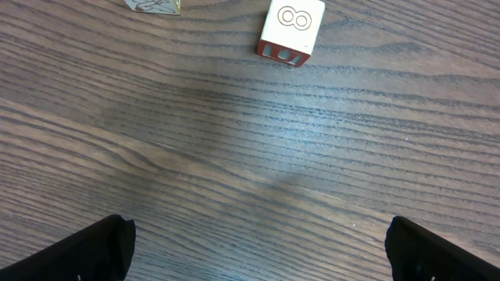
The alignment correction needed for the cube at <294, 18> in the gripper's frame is 24 millimeters right and 72 millimeters up.
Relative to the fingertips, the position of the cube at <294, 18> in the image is higher.
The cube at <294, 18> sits 113 millimeters from the gripper's fingertips.
